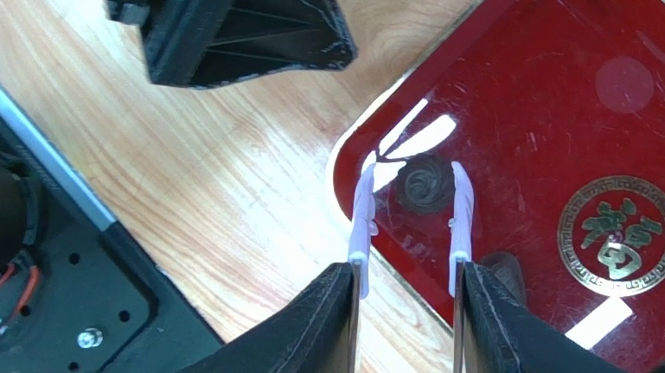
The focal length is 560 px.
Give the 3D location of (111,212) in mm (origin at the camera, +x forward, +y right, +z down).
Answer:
(312, -115, 14)

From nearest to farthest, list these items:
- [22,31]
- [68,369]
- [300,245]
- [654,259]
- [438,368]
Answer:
[654,259] → [438,368] → [300,245] → [68,369] → [22,31]

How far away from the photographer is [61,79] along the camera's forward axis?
1.052 feet

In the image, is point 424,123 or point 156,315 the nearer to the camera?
point 424,123

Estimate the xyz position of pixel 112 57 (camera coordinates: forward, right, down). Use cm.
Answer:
(31.3, -11.4, -6.8)

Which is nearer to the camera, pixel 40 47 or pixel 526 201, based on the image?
pixel 526 201

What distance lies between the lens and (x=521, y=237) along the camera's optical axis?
25.1 cm

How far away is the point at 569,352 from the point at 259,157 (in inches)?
8.85

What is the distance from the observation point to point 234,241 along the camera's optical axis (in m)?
0.292

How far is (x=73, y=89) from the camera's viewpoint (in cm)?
31.9

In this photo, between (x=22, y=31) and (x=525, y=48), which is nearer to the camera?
(x=525, y=48)

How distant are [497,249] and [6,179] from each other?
243 mm

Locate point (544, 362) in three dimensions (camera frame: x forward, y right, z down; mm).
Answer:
(76, 31, 25)

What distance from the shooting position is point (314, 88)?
28.3 cm

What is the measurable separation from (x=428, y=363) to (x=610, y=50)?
0.558ft

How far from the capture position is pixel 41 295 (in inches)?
12.17

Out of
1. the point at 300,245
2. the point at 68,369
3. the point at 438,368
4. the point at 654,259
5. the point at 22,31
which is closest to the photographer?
the point at 654,259

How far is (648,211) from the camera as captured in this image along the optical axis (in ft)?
0.775

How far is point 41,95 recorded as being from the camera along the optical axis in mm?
324

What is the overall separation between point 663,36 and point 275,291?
22.0 centimetres

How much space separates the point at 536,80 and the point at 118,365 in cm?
25.6

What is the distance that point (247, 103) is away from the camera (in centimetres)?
29.2

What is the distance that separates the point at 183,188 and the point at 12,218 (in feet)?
0.265
